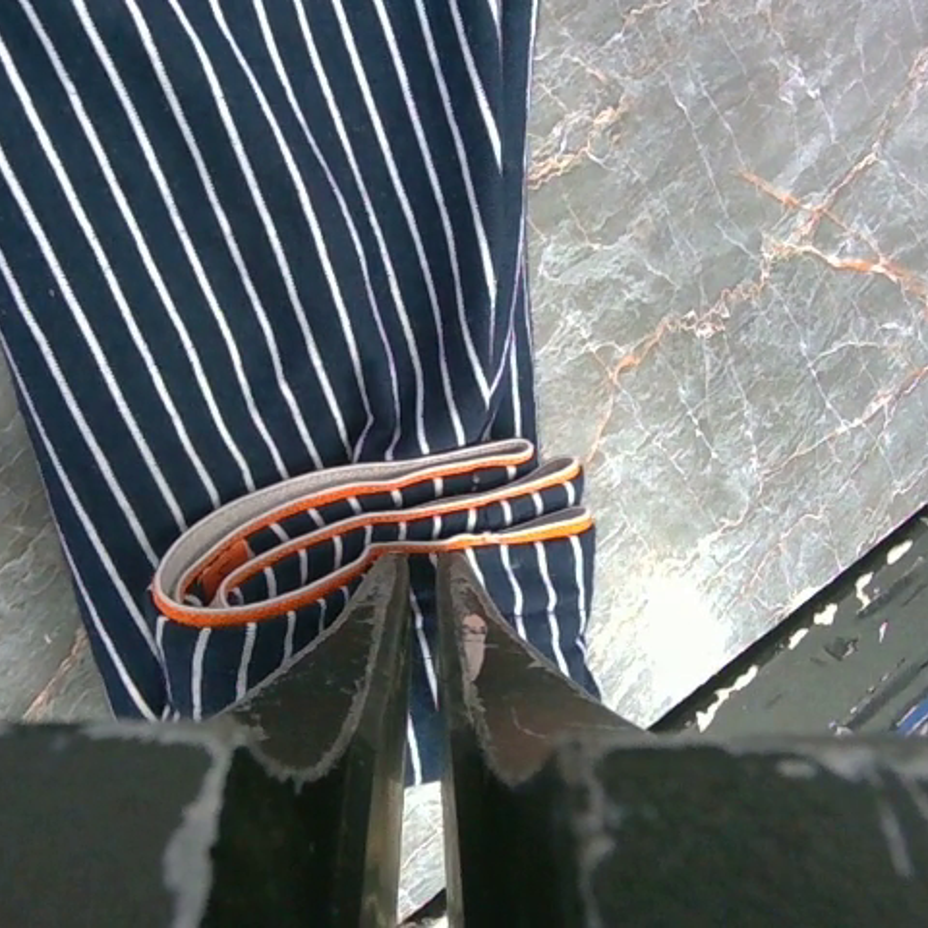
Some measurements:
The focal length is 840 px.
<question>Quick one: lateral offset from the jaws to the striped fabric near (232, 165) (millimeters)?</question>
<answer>Left by 30 mm</answer>
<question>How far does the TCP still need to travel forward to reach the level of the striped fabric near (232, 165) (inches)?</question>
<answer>1.7 in</answer>
